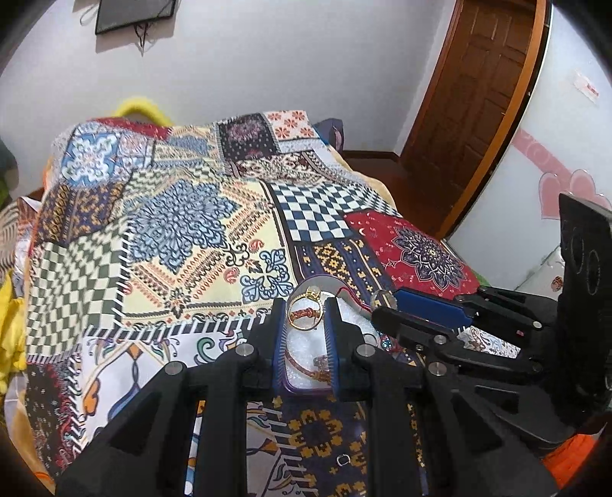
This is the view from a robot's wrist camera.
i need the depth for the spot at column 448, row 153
150.2 centimeters, roughly.
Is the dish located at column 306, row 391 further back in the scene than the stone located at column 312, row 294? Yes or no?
No
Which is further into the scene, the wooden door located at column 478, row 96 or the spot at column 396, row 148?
The spot at column 396, row 148 is deeper.
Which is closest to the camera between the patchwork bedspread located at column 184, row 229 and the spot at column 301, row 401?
the spot at column 301, row 401
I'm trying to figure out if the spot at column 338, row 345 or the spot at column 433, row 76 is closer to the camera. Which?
Should be the spot at column 338, row 345.
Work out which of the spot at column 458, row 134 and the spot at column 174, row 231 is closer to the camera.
The spot at column 174, row 231 is nearer.
